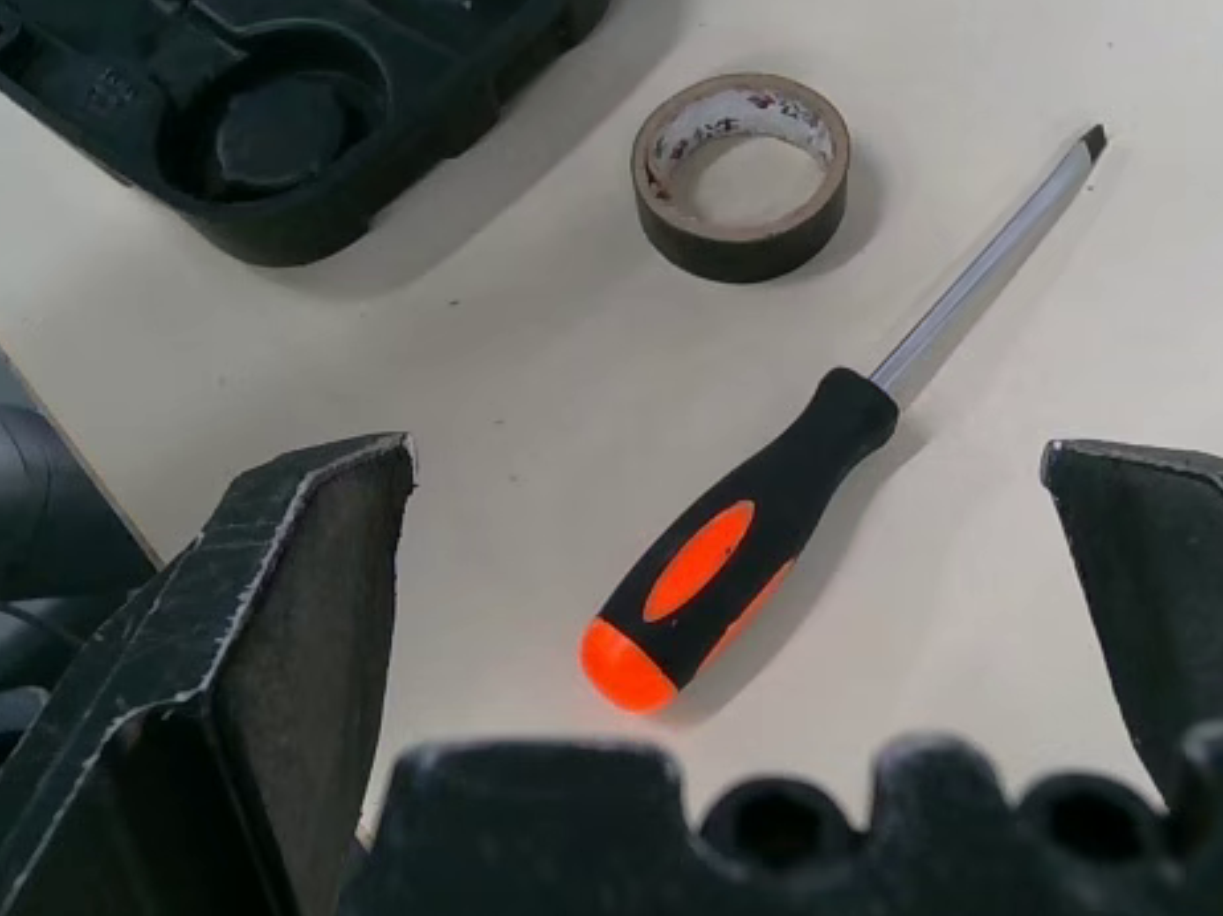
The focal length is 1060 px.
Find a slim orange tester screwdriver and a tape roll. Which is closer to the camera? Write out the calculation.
Slim orange tester screwdriver: at (721, 562), depth ~ 20.1 cm
Tape roll: at (769, 107), depth ~ 25.9 cm
Depths: 20.1 < 25.9
Answer: slim orange tester screwdriver
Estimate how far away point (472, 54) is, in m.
0.260
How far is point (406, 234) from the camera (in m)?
0.266
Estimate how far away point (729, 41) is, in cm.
27.4
